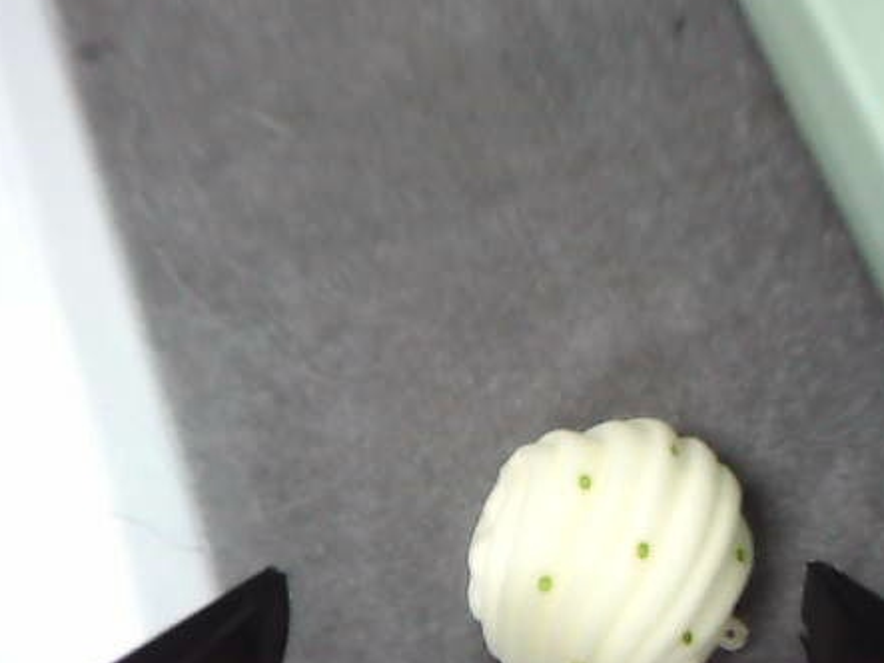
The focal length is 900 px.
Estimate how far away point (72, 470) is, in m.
0.20
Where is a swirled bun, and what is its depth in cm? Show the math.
Pixel: (613, 566)
Endpoints: (469, 568), (751, 568)
Apparent span = 751 − 469 = 282 px
True span ≈ 5.3 cm
Depth = focal length × true span ÷ apparent span = 900 × 5.3 ÷ 282 = 16.9 cm
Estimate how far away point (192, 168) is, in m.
0.21
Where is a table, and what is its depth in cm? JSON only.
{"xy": [412, 204], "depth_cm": 21.0}
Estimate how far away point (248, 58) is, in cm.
21.9
